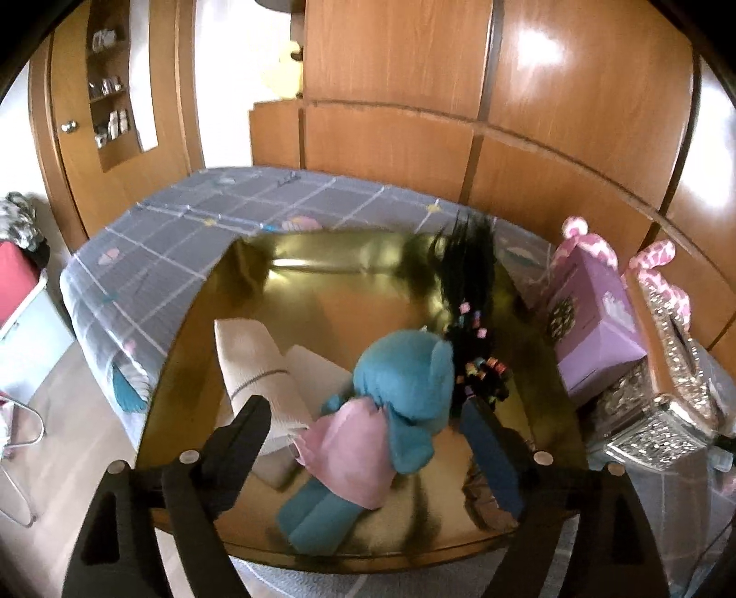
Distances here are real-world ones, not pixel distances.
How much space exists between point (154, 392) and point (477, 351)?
0.23 meters

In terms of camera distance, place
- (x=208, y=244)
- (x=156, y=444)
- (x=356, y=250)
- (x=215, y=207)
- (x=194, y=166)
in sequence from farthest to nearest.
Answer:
1. (x=194, y=166)
2. (x=215, y=207)
3. (x=208, y=244)
4. (x=356, y=250)
5. (x=156, y=444)

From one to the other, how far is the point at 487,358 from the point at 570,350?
6.7 cm

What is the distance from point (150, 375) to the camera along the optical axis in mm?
207

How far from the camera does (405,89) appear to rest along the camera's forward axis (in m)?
0.39

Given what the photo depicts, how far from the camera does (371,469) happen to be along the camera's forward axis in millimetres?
136

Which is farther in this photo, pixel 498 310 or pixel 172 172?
pixel 172 172

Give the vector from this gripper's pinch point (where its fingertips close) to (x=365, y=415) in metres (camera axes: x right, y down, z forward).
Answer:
(0.000, 0.016, 0.016)

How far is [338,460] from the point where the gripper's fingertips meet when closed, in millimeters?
46

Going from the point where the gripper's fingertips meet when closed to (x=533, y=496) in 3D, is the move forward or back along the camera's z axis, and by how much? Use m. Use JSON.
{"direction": "back", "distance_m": 0.077}

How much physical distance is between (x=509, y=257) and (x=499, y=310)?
0.495 feet

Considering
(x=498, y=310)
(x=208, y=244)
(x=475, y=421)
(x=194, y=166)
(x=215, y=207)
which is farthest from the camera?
(x=194, y=166)

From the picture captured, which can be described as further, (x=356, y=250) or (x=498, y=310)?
(x=356, y=250)

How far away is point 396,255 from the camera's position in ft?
0.99

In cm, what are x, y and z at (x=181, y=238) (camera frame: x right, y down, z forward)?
(-29.9, -13.4, 37.3)

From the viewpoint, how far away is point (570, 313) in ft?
0.61

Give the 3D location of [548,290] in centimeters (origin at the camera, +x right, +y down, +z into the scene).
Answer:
(19.0, -3.3, 24.8)

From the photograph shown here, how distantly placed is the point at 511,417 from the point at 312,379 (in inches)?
6.42

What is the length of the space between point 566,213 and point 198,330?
580mm

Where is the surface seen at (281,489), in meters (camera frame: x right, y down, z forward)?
(-0.057, 0.115, 0.162)

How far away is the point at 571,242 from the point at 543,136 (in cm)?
24.3

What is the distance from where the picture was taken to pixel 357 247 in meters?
0.30

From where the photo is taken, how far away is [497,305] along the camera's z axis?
0.26 metres

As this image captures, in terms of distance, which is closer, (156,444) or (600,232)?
(156,444)

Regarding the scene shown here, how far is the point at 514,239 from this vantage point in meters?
0.40

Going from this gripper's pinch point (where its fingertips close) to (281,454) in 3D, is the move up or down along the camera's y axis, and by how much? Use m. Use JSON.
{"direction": "down", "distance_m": 0.053}

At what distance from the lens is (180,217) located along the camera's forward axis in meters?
0.42
